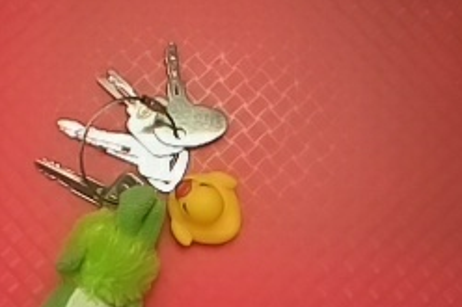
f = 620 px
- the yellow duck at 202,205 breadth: 3.2cm.
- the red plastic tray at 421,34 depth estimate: 29.7cm.
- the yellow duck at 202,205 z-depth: 28.3cm.
